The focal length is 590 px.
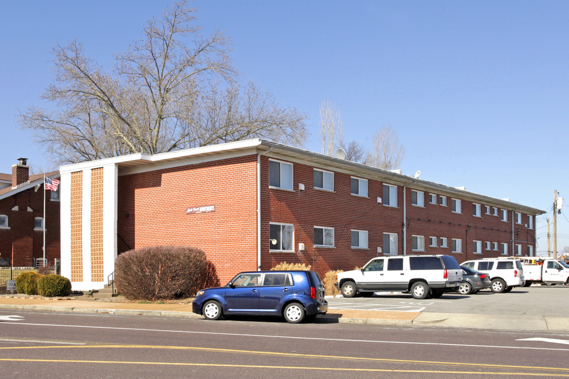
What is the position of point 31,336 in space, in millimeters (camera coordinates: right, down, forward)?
(-5530, 3200, 12926)

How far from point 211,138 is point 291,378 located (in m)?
35.6

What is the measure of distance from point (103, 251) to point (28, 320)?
10.7 m

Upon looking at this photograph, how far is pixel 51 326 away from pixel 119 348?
16.2 feet

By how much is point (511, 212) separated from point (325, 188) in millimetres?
29373

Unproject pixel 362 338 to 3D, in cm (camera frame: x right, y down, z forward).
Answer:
(173, 333, 1308)

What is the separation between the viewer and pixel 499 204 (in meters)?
48.2

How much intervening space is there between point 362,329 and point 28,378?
9081 millimetres

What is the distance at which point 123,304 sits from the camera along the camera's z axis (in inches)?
873

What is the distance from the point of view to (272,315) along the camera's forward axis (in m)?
16.7

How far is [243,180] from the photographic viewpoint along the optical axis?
80.2 ft

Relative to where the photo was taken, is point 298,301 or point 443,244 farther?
point 443,244

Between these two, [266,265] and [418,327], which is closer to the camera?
[418,327]

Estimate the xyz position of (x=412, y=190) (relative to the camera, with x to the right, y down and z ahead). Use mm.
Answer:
(7720, 91, 35414)

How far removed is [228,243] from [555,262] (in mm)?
21962

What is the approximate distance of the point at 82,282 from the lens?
28.2 meters

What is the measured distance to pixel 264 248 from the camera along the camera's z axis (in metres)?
24.1

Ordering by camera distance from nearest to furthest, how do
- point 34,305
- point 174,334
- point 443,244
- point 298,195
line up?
point 174,334
point 34,305
point 298,195
point 443,244

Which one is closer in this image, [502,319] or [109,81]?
[502,319]

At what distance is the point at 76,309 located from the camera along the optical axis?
69.5 feet

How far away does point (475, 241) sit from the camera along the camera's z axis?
1710 inches

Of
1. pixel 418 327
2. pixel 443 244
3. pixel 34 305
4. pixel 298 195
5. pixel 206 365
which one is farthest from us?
pixel 443 244

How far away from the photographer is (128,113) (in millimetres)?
41607
